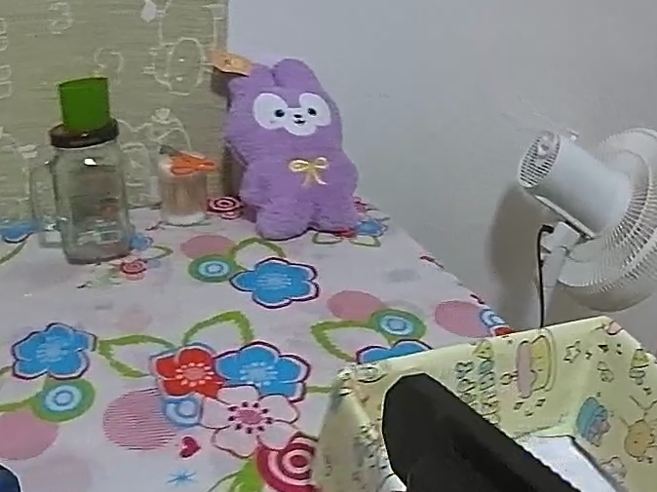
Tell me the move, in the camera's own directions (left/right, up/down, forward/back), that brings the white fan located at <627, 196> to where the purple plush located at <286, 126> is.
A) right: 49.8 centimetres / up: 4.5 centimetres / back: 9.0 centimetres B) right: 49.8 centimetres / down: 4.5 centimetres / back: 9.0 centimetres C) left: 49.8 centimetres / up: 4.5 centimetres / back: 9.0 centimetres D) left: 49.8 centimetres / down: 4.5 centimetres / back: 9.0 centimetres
C
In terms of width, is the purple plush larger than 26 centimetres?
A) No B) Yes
A
